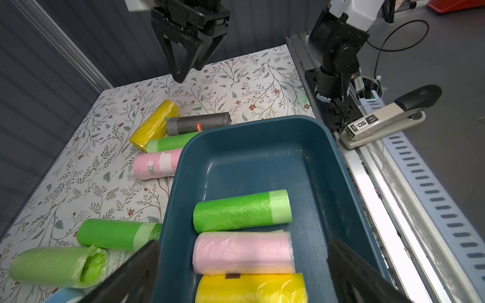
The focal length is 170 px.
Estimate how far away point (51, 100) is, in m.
0.51
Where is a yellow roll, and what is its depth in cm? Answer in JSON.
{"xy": [152, 129], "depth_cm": 39.8}
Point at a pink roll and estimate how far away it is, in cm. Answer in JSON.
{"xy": [226, 251], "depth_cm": 21.3}
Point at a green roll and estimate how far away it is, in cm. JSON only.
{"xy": [258, 209], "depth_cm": 24.1}
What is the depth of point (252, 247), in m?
0.21
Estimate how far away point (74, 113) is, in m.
0.57
